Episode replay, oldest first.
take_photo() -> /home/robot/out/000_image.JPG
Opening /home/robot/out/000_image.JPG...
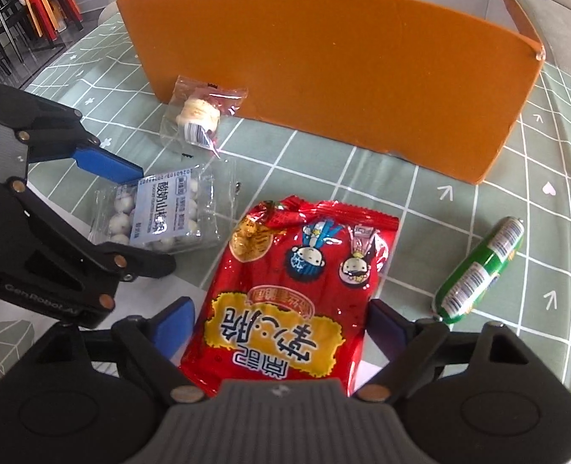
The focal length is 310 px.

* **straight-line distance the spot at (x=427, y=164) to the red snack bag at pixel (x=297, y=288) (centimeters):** 14
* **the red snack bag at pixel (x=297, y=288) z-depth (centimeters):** 13
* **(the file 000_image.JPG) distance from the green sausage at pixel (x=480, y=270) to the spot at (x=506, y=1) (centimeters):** 22
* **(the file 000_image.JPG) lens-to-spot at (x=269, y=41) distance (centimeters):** 17
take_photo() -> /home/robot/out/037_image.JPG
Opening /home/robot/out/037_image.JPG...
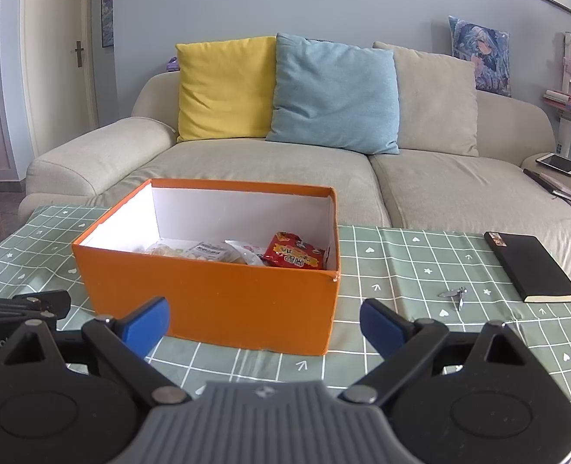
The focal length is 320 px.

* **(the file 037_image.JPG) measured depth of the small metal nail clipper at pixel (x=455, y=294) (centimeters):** 43
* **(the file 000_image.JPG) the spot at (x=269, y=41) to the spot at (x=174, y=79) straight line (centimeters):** 11
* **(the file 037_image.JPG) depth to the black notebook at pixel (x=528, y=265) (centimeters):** 46
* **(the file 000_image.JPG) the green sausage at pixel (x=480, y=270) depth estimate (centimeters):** 14
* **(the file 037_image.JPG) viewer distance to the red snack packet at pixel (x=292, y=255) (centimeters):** 43
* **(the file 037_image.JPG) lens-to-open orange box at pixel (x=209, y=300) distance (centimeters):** 31
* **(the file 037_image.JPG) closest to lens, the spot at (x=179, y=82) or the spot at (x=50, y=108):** spot at (x=179, y=82)
